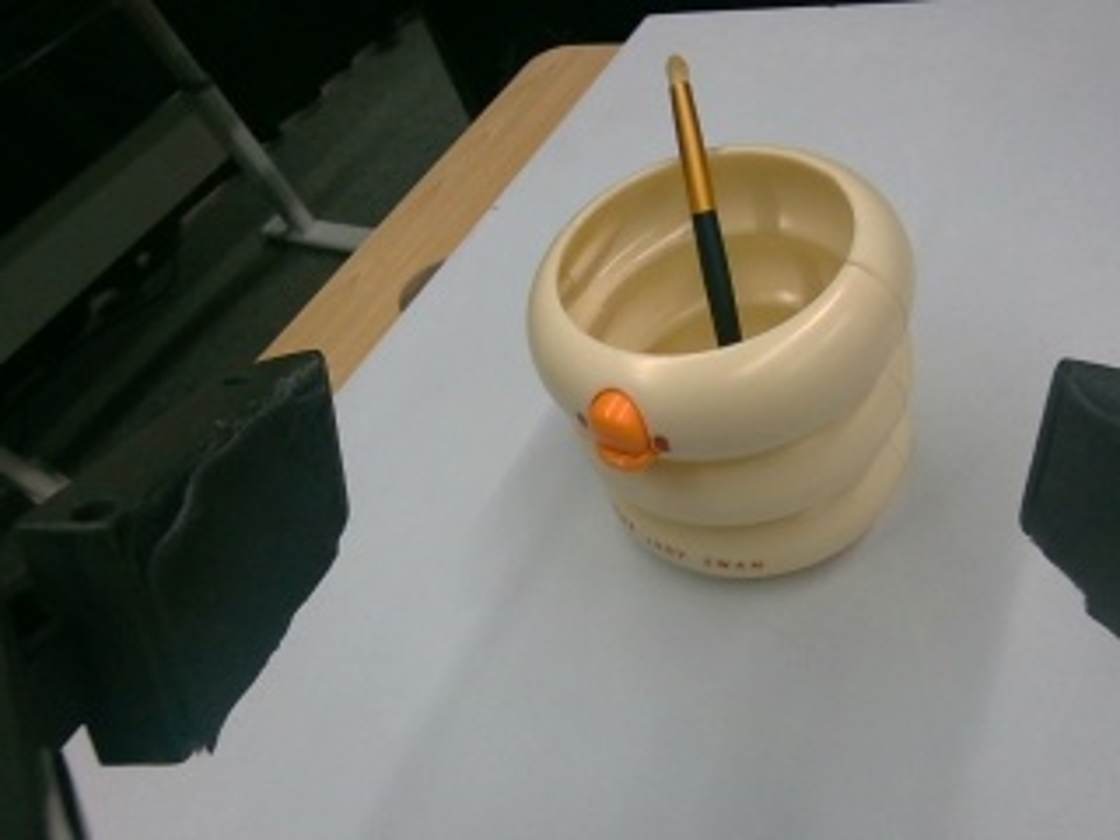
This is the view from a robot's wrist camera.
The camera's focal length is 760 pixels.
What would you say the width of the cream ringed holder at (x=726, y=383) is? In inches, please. 4.8 in.
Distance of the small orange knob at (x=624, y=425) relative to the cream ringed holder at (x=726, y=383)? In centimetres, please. 2.6 cm.
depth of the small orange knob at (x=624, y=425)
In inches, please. 7.1 in.
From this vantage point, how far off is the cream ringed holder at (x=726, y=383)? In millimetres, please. 173 mm.
